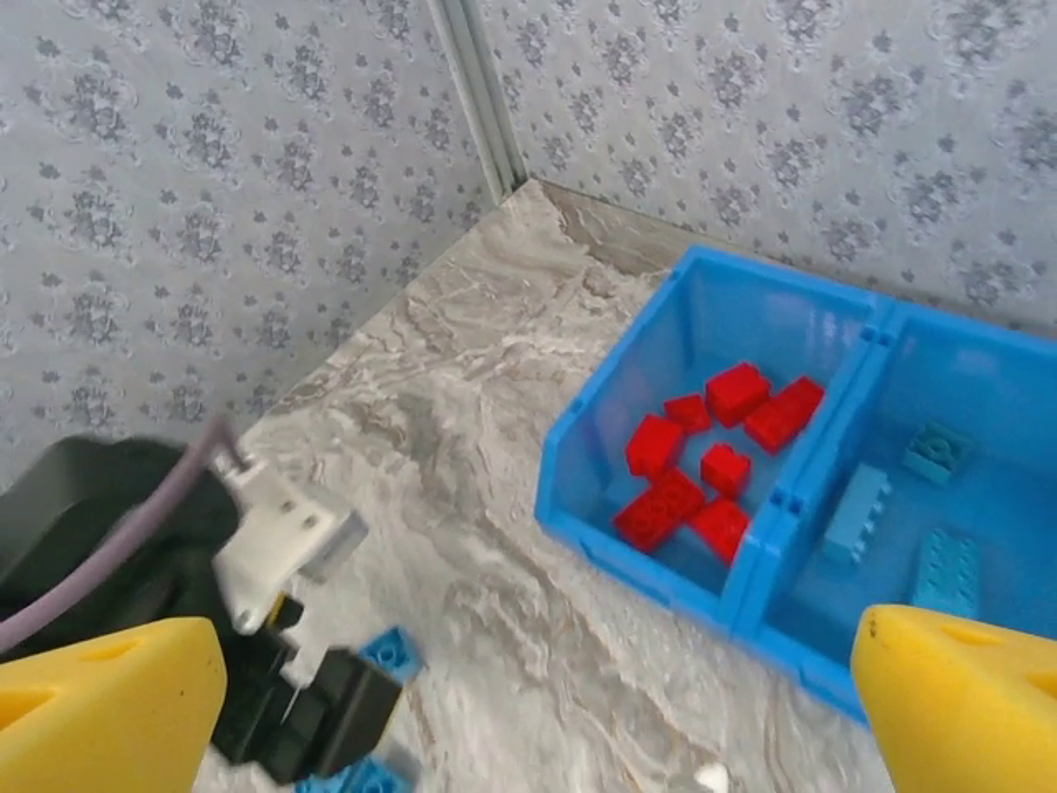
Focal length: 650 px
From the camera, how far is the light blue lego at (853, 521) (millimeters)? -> About 424 mm.
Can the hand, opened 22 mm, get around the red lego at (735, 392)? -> Nope.
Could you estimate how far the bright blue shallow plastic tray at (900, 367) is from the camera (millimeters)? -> About 447 mm.
